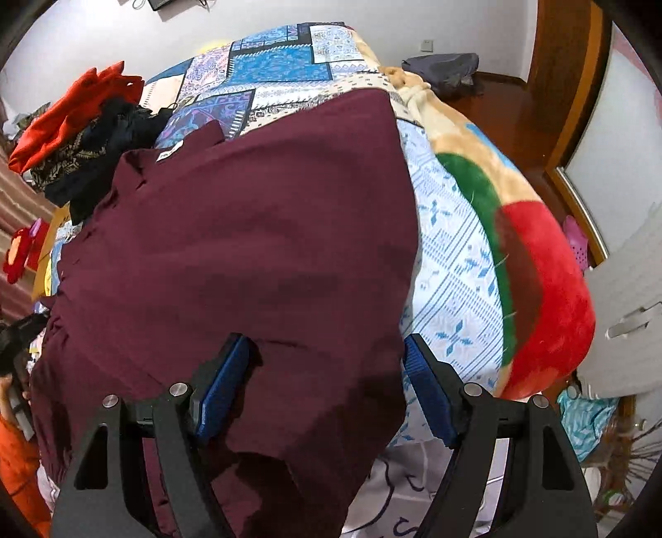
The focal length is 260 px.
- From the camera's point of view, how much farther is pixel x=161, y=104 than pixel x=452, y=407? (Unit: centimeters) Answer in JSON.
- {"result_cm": 42.9}
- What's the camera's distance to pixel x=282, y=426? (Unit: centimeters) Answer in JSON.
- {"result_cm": 8.4}
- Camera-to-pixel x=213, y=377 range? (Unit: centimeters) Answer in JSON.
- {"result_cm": 7.6}
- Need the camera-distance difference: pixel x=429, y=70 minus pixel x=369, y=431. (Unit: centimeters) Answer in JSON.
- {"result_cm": 82.9}
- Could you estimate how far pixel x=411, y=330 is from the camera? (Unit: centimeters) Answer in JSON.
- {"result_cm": 12.6}
